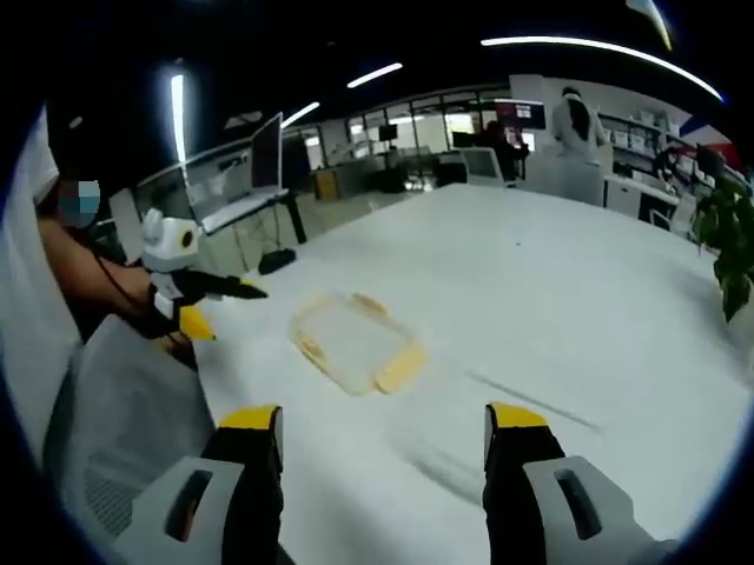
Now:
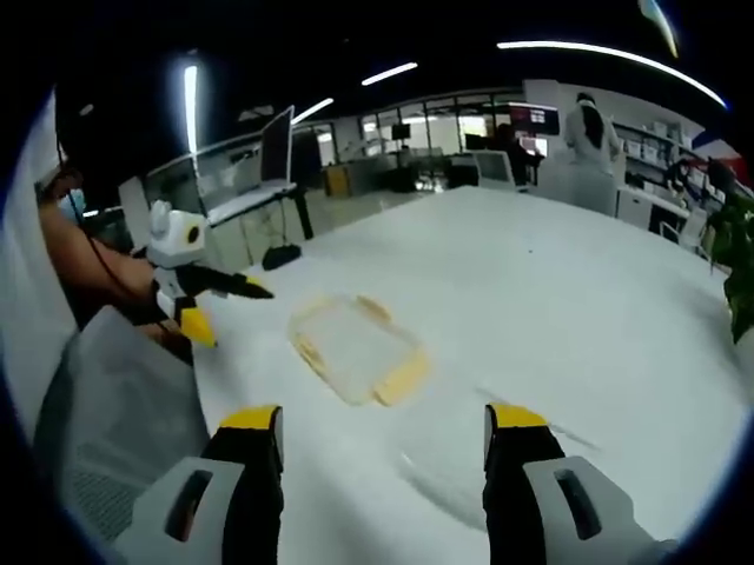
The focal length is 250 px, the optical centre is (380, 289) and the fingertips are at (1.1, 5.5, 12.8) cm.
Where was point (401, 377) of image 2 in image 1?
[399, 367]
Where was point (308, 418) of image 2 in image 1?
[311, 410]
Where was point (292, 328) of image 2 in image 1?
[294, 327]
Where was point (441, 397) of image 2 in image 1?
[438, 384]
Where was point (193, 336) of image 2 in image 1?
[193, 333]
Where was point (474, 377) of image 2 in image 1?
[469, 364]
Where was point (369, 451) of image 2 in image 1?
[372, 437]
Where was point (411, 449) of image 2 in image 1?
[413, 433]
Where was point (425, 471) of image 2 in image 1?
[429, 453]
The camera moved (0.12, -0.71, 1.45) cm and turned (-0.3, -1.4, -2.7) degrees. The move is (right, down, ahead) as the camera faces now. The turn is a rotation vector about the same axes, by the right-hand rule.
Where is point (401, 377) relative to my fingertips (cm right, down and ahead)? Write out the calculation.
Same point in image 1: (399, 367)
Lens distortion: too large to triangulate
Depth ≈ 24.4 cm
Right of the camera ≈ 2.1 cm
Down from the camera ≈ 9.0 cm
Offset = (right, down, depth) − fingertips = (2.1, 9.0, 24.4) − (1.1, 5.5, 12.8) = (1.0, 3.5, 11.6) cm
Is that point where the fingertips would close? no
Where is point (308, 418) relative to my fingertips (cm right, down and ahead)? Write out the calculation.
Same point in image 1: (311, 410)
Lens distortion: too large to triangulate
Depth ≈ 21.3 cm
Right of the camera ≈ -7.1 cm
Down from the camera ≈ 12.6 cm
Offset = (right, down, depth) − fingertips = (-7.1, 12.6, 21.3) − (1.1, 5.5, 12.8) = (-8.2, 7.1, 8.5) cm
Is that point where the fingertips would close? no
